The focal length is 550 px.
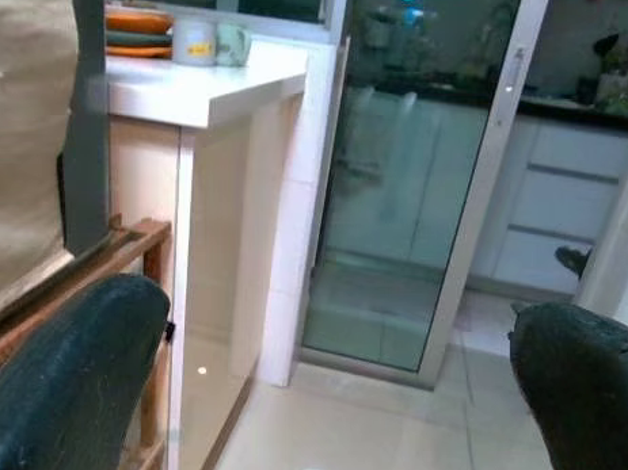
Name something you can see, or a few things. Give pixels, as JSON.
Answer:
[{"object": "white counter", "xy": [212, 77]}]

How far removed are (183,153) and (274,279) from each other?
606 millimetres

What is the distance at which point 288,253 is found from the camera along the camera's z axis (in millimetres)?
1221

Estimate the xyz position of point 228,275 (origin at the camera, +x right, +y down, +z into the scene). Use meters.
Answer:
(-0.145, 0.068, 0.912)

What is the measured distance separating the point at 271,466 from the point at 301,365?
1.221 ft

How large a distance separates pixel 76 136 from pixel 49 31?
0.10 metres

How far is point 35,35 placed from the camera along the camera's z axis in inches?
15.18

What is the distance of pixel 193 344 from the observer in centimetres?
81.3

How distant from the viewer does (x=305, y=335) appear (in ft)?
4.77

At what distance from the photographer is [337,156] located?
1.28 meters

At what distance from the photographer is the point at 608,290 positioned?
3.861 feet

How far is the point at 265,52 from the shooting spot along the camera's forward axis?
1089 millimetres

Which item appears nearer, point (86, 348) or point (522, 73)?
point (86, 348)

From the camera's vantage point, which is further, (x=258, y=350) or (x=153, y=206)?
(x=258, y=350)

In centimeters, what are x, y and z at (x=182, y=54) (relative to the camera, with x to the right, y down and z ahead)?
(-22.9, -31.1, 95.4)

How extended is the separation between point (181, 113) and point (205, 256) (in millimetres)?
223

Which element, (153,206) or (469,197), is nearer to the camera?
(153,206)

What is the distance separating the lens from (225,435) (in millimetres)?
1170
